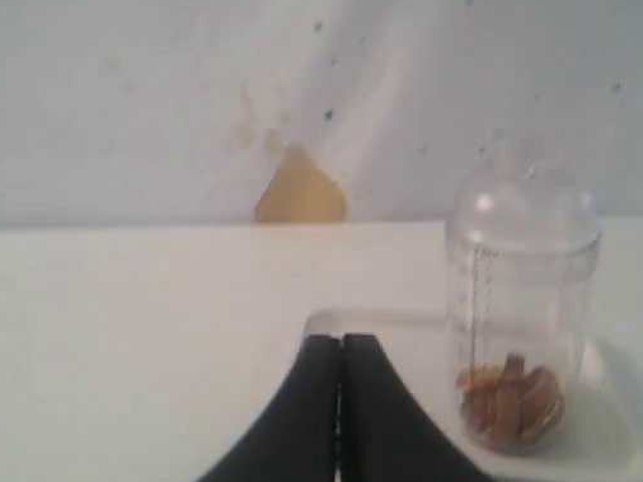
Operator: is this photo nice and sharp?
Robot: no, it's pretty blurry and the edges look soft all over.
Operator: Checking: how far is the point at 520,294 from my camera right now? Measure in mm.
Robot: Approximately 366 millimetres.
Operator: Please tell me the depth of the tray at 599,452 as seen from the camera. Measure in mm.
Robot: Roughly 411 millimetres.
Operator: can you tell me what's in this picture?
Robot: a clear container with brownish pieces at the bottom sits on a pale tray on a white surface, with a dark gripper in front and a speckled whitish backdrop behind.
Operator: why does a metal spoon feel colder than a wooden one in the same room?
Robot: metal conducts heat away from your hand faster than wood does, so it feels colder even at the same temperature.
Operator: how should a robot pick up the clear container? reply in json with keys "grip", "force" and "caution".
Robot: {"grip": "close around the sides of the body", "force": "gentle", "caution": "keep it upright so the pieces inside don't shift or spill"}
